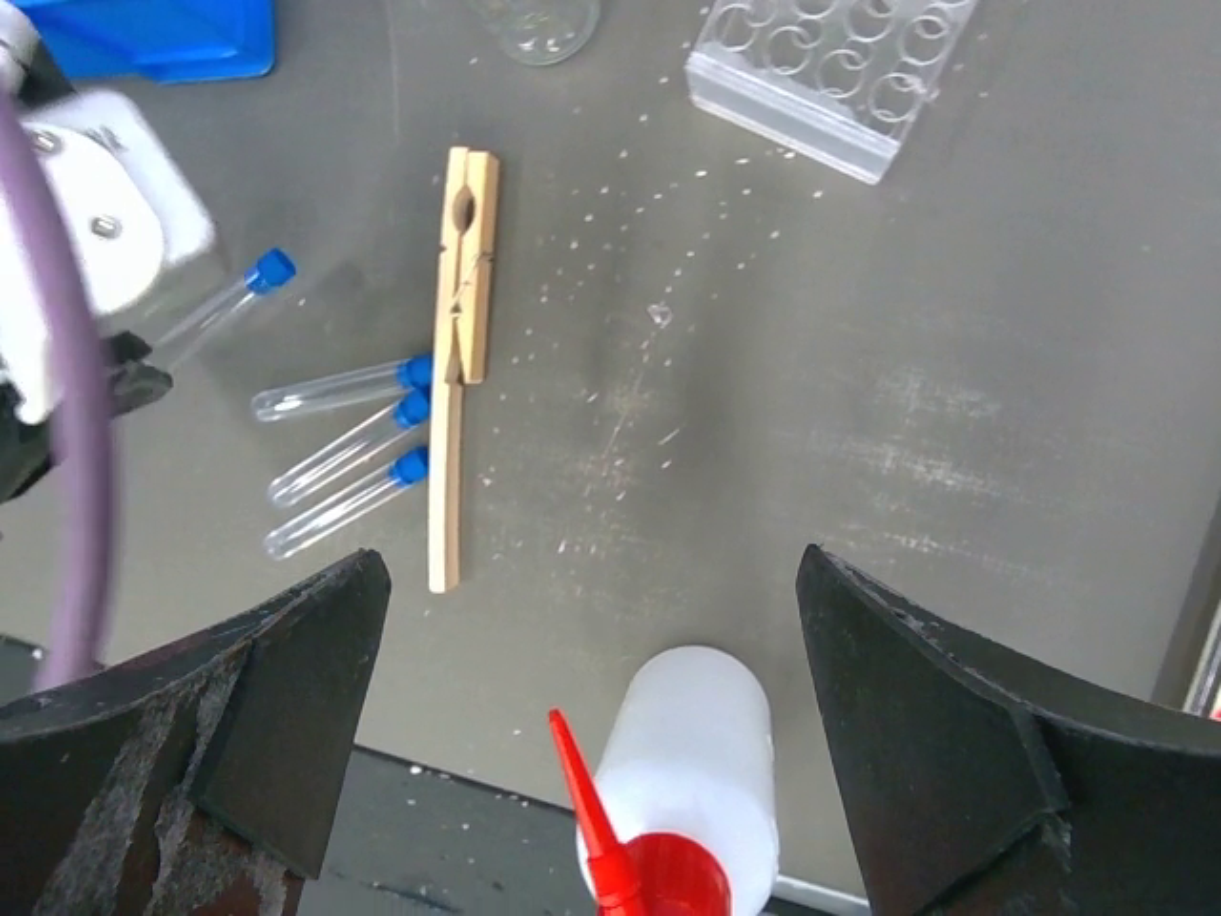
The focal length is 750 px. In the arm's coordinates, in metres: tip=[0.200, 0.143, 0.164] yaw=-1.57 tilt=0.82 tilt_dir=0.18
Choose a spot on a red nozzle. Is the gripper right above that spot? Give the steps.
Red nozzle: at (613, 869)
Going straight down, the gripper lands at: (670, 489)
Error right in the image ≈ 0.002 m
Error up in the image ≈ -0.074 m
Image right, in the arm's axes = (cos(yaw), sin(yaw)) = (cos(-1.57), sin(-1.57)) = (0.001, -1.000)
Image up, in the arm's axes = (-sin(yaw), cos(yaw)) = (1.000, 0.001)
Move = error right × image right + error up × image up = 0.002 × (0.001, -1.000) + (-0.074) × (1.000, 0.001) = (-0.074, -0.002) m
New position = tip + move = (0.200, 0.143) + (-0.074, -0.002) = (0.126, 0.141) m
Length of the move = √((-0.074)² + (-0.002)²) = 0.074 m
Lined up (within 0.02 m)? 0.074 ≥ 0.02, so no
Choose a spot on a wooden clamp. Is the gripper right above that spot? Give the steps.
Wooden clamp: at (472, 180)
Going straight down, the gripper lands at: (670, 489)
Error right in the image ≈ -0.075 m
Error up in the image ≈ 0.119 m
Image right, in the arm's axes = (cos(yaw), sin(yaw)) = (cos(-1.57), sin(-1.57)) = (0.001, -1.000)
Image up, in the arm's axes = (-sin(yaw), cos(yaw)) = (1.000, 0.001)
Move = error right × image right + error up × image up = -0.075 × (0.001, -1.000) + 0.119 × (1.000, 0.001) = (0.119, 0.075) m
New position = tip + move = (0.200, 0.143) + (0.119, 0.075) = (0.319, 0.218) m
Length of the move = √(0.119² + 0.075²) = 0.141 m
Lined up (within 0.02 m)? 0.141 ≥ 0.02, so no
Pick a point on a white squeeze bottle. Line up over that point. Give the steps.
White squeeze bottle: at (676, 815)
Going straight down, the gripper lands at: (670, 489)
Error right in the image ≈ 0.014 m
Error up in the image ≈ -0.077 m
Image right, in the arm's axes = (cos(yaw), sin(yaw)) = (cos(-1.57), sin(-1.57)) = (0.001, -1.000)
Image up, in the arm's axes = (-sin(yaw), cos(yaw)) = (1.000, 0.001)
Move = error right × image right + error up × image up = 0.014 × (0.001, -1.000) + (-0.077) × (1.000, 0.001) = (-0.077, -0.014) m
New position = tip + move = (0.200, 0.143) + (-0.077, -0.014) = (0.123, 0.129) m
Length of the move = √((-0.077)² + (-0.014)²) = 0.078 m
Lined up already (within 0.02 m)? 0.078 ≥ 0.02, so no
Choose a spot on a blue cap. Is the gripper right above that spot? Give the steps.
Blue cap: at (273, 268)
Going straight down, the gripper lands at: (670, 489)
Error right in the image ≈ -0.154 m
Error up in the image ≈ 0.086 m
Image right, in the arm's axes = (cos(yaw), sin(yaw)) = (cos(-1.57), sin(-1.57)) = (0.001, -1.000)
Image up, in the arm's axes = (-sin(yaw), cos(yaw)) = (1.000, 0.001)
Move = error right × image right + error up × image up = -0.154 × (0.001, -1.000) + 0.086 × (1.000, 0.001) = (0.086, 0.154) m
New position = tip + move = (0.200, 0.143) + (0.086, 0.154) = (0.286, 0.297) m
Length of the move = √(0.086² + 0.154²) = 0.176 m
Lined up (within 0.02 m)? 0.176 ≥ 0.02, so no
